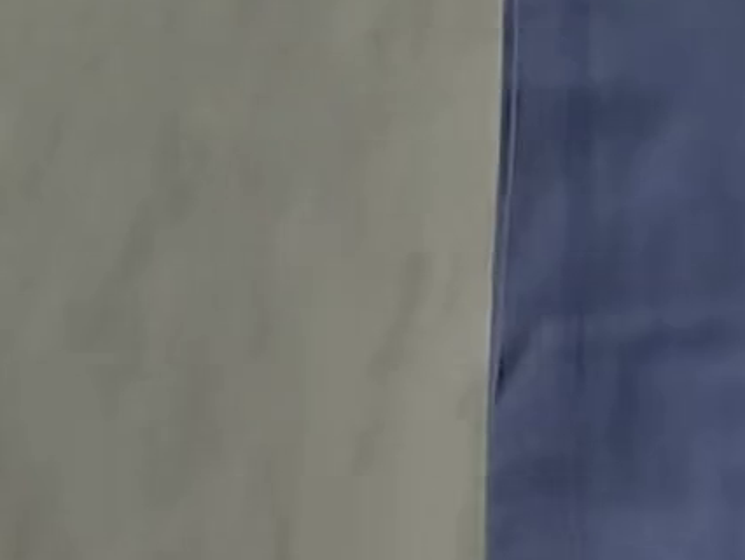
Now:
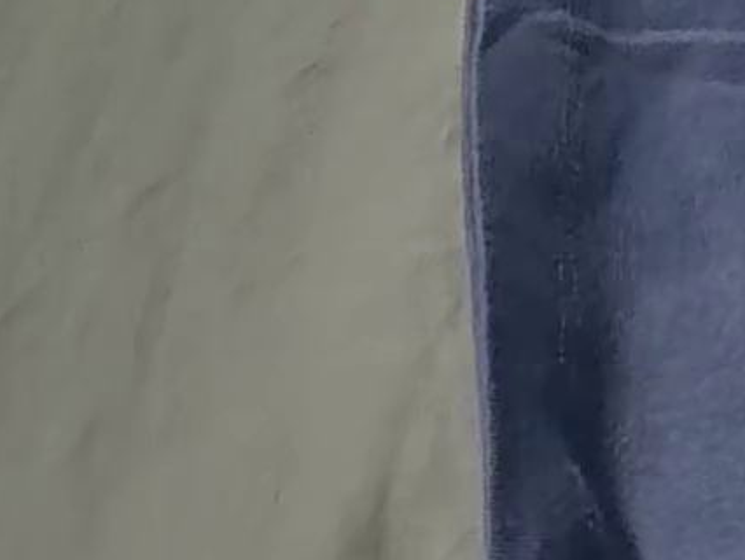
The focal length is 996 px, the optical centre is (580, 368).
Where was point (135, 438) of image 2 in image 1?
out of view
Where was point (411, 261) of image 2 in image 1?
[473, 526]
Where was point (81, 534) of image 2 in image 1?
out of view
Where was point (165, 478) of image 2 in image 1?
out of view
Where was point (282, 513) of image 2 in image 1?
out of view
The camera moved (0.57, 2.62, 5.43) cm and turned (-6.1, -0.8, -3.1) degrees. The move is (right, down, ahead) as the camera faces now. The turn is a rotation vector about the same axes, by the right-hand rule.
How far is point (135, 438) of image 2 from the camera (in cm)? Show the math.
In image 1: out of view, so can't triangulate
Depth ≈ 13.7 cm
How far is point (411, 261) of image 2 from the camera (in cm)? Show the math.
In image 1: (473, 526)
Lens distortion: small
Without the rotation = (473, 526) rotated by (6.1, 0.8, 3.1) degrees = (483, 413)
Shift in y = 413 − 261 = 152 px
Pixels from centre = 413 − 368 = 45 px
Depth = (focal length × move down − pixels from centre × move ahead) / shift = (996 × 2.62 − 45 × 5.43) / 152 = (2609.52 − 244.35) / 152 = 2365.17 / 152 = 15.6 cm
